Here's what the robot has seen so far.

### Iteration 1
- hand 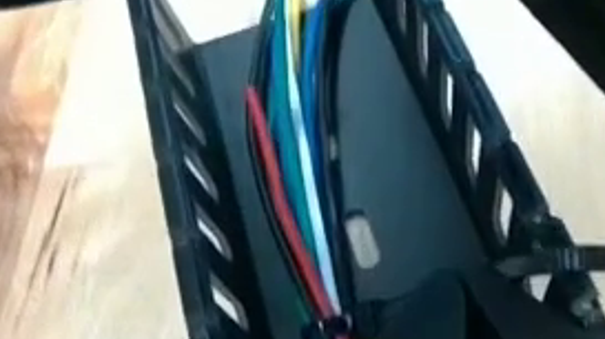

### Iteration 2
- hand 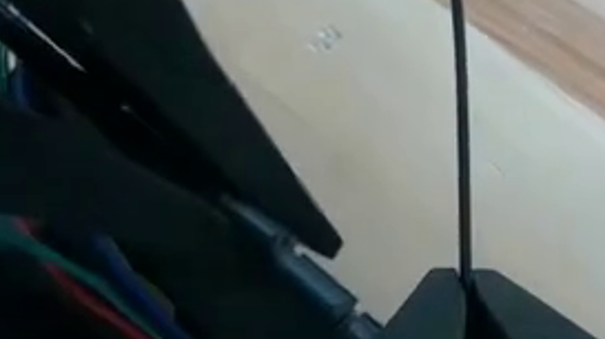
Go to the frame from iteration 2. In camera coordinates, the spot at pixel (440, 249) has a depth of 6.3 inches.
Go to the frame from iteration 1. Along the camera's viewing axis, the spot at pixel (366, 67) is 6.5 inches out.
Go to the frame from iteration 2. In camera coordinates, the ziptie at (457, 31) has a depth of 6.9 inches.
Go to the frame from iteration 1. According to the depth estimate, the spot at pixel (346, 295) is 5.5 inches from the camera.
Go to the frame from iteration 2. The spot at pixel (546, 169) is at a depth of 6.2 inches.
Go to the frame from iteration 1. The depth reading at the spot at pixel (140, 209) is 6.6 inches.
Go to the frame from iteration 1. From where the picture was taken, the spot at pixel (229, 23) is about 7.6 inches away.
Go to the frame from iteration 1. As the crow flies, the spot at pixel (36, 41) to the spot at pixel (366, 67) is 3.7 inches.
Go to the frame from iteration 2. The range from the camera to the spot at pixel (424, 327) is 3.2 inches.
